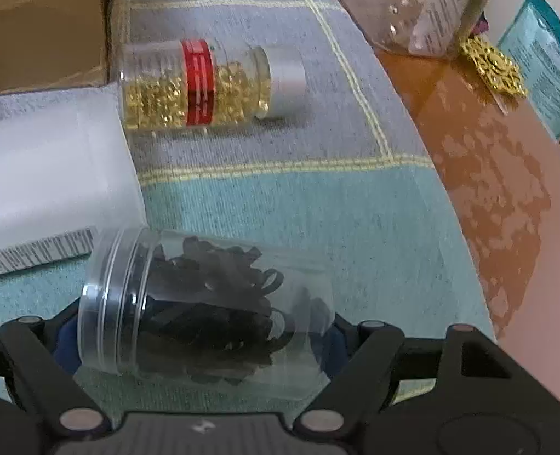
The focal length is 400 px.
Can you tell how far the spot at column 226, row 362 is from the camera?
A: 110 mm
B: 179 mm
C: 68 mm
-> A
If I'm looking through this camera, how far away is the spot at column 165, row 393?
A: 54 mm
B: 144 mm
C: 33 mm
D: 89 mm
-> B
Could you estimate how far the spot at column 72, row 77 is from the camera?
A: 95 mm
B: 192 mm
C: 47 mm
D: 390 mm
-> B
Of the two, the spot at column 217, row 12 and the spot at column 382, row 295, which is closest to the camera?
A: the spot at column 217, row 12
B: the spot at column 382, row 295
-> B
